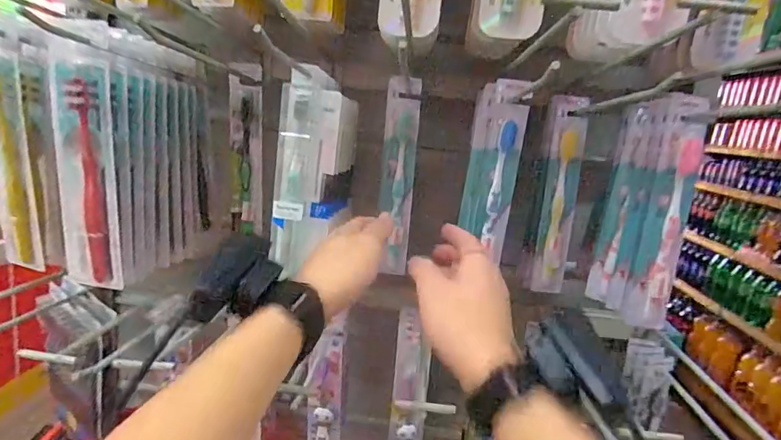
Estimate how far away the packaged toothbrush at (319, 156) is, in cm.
48.6
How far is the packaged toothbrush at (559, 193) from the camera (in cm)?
54.1
